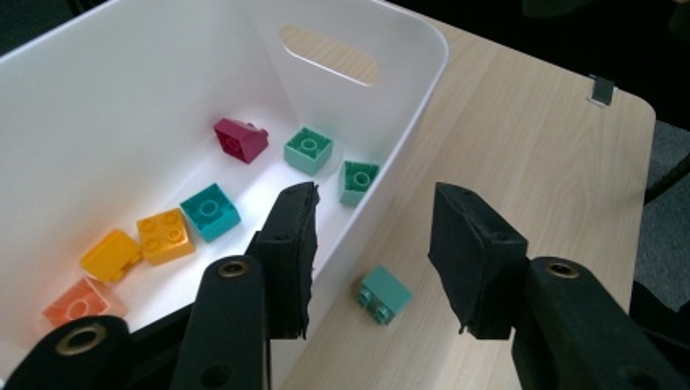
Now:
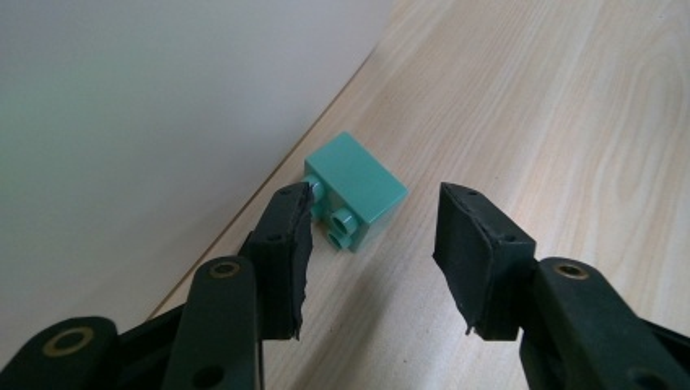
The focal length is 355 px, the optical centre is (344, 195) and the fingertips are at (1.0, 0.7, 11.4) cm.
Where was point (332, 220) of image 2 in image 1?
[375, 310]
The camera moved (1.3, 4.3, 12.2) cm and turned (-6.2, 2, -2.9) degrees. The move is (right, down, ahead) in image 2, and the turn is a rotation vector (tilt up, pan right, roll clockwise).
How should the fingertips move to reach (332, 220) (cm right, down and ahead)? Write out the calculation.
Match in image 1: (375, 310)
Lens distortion: small
Without the rotation = (375, 310) rotated by (6.2, -2, 2.9) degrees = (357, 270)
Shift in y = 270 - 220 = 50 px
Pixels from centre = 270 - 195 = 75 px
Depth = (focal length * move down - pixels from centre * move ahead) / shift = (355 * 4.3 - 75 * 12.2) / 50 = (1526.5 - 915) / 50 = 611.5 / 50 = 12.2 cm
Right of the camera = (x - centre x) * depth / focal length = (332 - 344) * 12.2 / 355 = -0.4 cm
Down from the camera = (y - centre y) * depth / focal length = (220 - 195) * 12.2 / 355 = 0.9 cm
Offset = (right, down, depth) - fingertips = (-0.4, 0.9, 12.2) - (1.0, 0.7, 11.4) = (-1.4, 0.2, 0.8) cm
Would the fingertips close on that exact spot? maybe
